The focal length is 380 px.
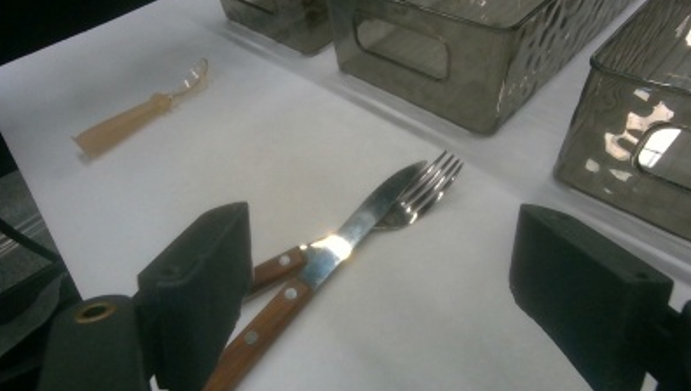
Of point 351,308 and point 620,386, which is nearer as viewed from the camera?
point 620,386

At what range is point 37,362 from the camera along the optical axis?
0.262 meters

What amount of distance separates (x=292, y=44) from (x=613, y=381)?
13.91 inches

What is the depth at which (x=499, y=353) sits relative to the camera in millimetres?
169

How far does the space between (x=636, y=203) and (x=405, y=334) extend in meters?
0.138

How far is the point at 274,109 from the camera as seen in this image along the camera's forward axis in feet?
1.011

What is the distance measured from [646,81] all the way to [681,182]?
0.272 feet

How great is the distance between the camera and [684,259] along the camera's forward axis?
0.603 feet

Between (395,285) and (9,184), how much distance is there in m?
1.545

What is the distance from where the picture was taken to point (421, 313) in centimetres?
18.5

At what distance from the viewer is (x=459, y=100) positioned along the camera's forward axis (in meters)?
0.247

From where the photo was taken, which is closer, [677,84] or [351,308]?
[351,308]

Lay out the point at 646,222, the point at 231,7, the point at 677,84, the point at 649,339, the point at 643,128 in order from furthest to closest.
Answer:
the point at 231,7 > the point at 677,84 > the point at 646,222 > the point at 643,128 > the point at 649,339

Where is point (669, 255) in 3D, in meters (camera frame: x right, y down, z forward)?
(0.161, 0.030, 0.186)

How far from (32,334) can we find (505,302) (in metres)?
0.319

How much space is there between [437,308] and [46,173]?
1.010ft

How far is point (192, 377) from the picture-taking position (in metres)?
0.070

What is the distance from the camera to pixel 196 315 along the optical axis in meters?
0.068

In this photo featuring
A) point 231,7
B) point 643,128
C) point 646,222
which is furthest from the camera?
point 231,7

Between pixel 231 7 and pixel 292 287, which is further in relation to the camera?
pixel 231 7

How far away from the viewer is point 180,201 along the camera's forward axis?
256mm

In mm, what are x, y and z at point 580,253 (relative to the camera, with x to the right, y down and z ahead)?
(46, 12, 74)

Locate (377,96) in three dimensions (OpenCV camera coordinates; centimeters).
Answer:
(2.5, -7.8, 30.0)
